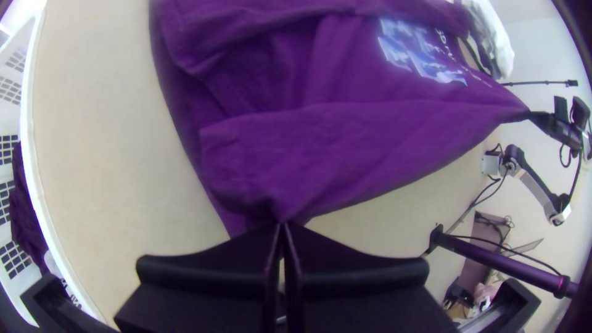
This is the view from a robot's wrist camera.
Compare the depth of pixel (201, 49) and pixel (458, 206); which is closer to the camera? pixel (201, 49)
what is distance of pixel (300, 39) to the camera
Report lengths in mm. about 213 mm
What's the range from the camera to pixel (168, 71) in mm? about 173 mm
Which is nearer to the camera, would you say: pixel (98, 158) or pixel (251, 7)? pixel (98, 158)
Estimate the camera's range to pixel (185, 12). Report lengths in mm. about 170 mm
